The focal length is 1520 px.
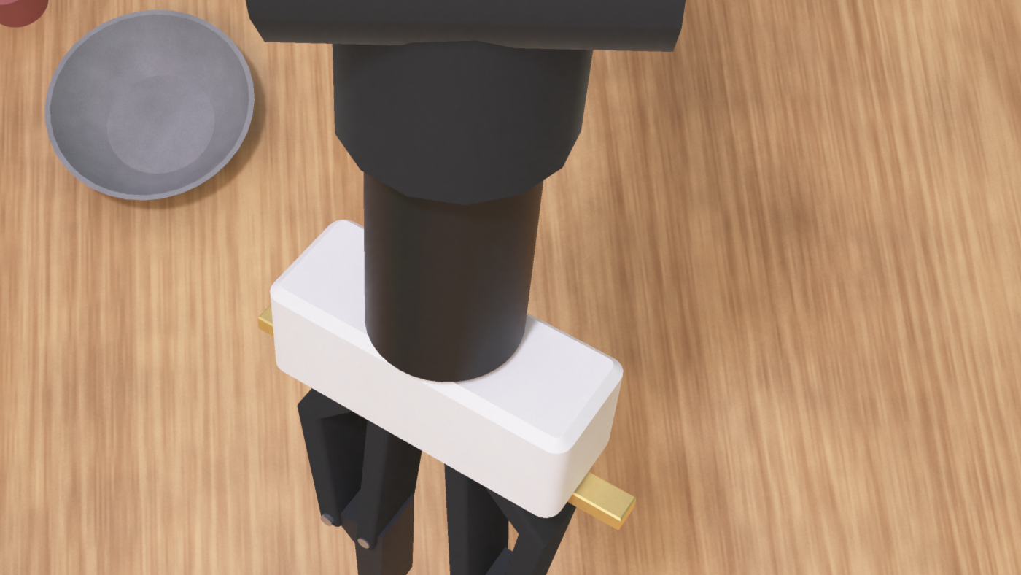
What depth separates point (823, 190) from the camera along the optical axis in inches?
33.96

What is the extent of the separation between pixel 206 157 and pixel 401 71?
58.0cm

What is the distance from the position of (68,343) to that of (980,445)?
1.640ft

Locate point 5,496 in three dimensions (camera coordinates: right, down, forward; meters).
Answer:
(-0.270, 0.112, 0.809)

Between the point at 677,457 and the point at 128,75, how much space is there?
38.4 cm

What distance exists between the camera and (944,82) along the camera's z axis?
88.3 cm

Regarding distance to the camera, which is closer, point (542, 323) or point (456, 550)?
point (542, 323)

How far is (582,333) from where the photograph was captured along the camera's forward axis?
836mm

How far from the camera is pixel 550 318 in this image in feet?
2.753

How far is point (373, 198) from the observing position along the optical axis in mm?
354

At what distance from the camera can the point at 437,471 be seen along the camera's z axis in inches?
31.99

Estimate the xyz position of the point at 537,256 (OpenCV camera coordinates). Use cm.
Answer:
(1.5, -1.7, 85.1)

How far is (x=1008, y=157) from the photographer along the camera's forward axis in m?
0.868

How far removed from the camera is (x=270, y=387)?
0.827 meters

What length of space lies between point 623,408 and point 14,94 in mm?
398

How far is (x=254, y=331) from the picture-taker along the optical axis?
0.838m

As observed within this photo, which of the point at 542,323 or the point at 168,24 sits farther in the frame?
the point at 168,24

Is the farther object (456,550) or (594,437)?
(456,550)

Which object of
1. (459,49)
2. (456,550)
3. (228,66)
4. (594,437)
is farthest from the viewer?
(228,66)

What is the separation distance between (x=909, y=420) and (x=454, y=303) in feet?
1.678

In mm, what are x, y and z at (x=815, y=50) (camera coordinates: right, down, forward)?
(179, -139, 890)

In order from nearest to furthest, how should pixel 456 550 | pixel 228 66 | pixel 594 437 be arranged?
pixel 594 437, pixel 456 550, pixel 228 66

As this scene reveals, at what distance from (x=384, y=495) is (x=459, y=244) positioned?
147 millimetres
